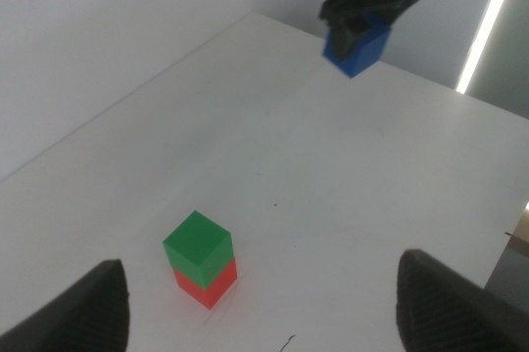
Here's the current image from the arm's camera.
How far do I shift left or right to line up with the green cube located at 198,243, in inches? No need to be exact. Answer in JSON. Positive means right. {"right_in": -2}
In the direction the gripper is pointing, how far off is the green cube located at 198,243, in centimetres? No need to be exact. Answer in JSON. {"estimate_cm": 28}
